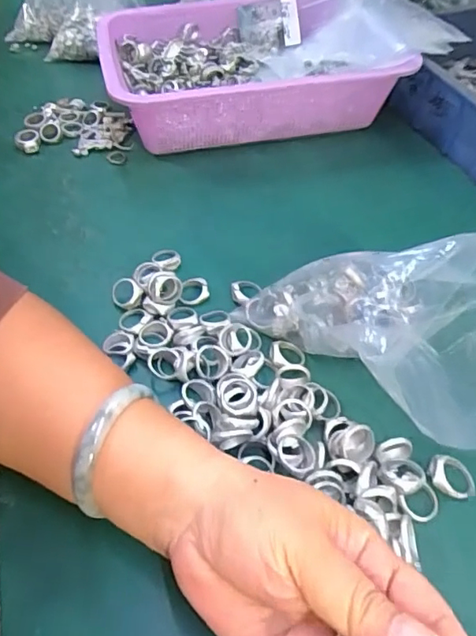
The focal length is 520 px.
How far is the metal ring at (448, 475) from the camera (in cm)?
29.6
